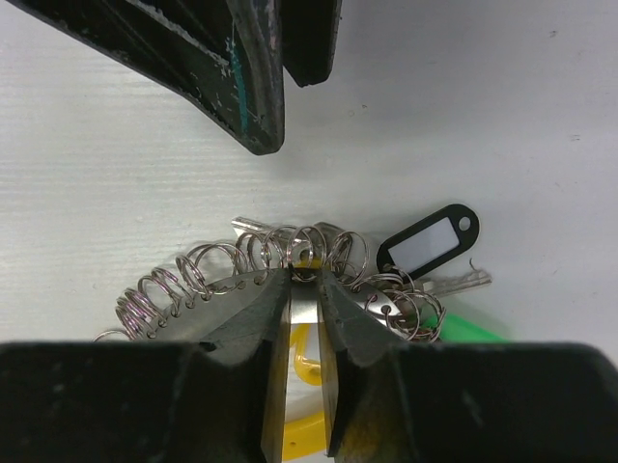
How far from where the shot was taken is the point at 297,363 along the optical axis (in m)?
0.17

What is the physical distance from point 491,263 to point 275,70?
0.13 m

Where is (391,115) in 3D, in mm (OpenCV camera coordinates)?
(34, -48, 155)

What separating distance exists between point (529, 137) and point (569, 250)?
0.177ft

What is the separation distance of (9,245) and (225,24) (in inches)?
6.10

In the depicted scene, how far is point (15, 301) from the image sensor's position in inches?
6.72

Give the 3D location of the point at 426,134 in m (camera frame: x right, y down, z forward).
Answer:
(0.049, -0.041, 0.156)

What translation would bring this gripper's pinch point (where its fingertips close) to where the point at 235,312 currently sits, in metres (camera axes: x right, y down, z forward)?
(-0.029, 0.017, 0.009)

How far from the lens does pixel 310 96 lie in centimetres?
15.3

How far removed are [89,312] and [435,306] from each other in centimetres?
15.6

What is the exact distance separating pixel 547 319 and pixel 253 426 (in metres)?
0.16

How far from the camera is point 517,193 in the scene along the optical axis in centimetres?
16.1

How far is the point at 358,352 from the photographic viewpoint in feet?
0.23

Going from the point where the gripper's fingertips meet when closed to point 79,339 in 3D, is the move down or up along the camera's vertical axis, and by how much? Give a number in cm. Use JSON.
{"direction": "down", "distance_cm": 3.3}

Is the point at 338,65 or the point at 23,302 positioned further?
the point at 23,302

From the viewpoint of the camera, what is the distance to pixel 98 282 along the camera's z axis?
16.9 cm

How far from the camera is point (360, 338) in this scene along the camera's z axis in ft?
0.26

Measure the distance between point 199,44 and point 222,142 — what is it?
0.07 m

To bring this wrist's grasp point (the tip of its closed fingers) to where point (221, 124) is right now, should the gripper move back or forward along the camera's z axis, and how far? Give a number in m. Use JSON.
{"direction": "back", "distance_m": 0.041}

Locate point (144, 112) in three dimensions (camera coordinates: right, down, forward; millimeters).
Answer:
(-68, -50, 154)

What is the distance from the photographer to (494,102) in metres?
0.15

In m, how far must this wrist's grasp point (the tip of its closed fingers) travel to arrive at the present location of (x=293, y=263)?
0.01

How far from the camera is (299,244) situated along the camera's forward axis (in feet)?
0.53
